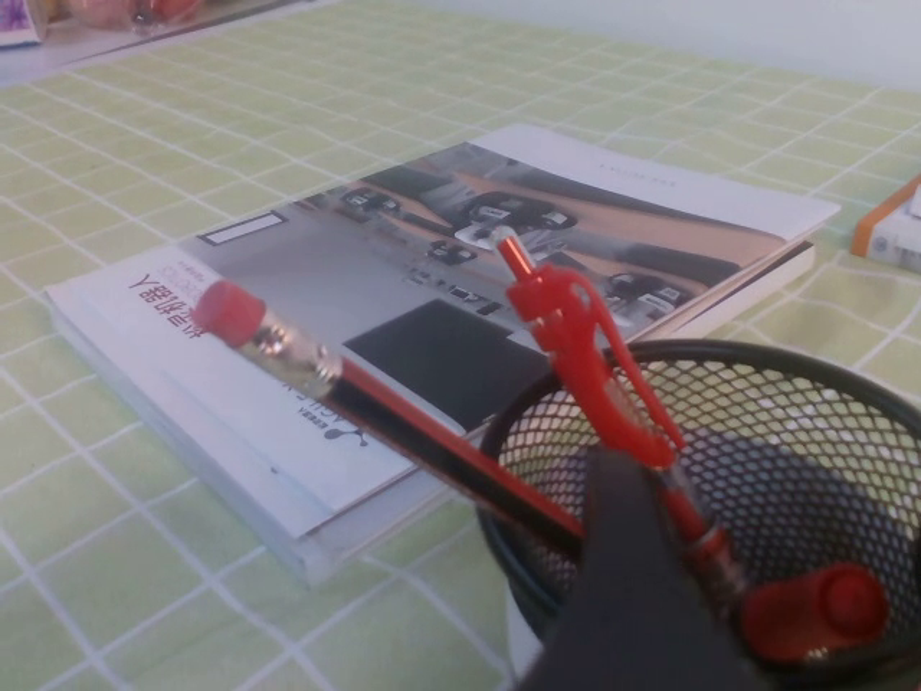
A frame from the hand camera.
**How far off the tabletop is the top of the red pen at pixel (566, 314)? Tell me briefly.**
It reaches 12.4 cm.

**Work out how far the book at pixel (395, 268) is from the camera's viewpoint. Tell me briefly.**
I'd say 39.1 cm.

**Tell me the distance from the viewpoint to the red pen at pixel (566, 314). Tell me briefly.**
The depth is 17.6 cm.

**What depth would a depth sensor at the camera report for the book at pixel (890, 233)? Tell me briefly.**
Estimated at 41.6 cm.

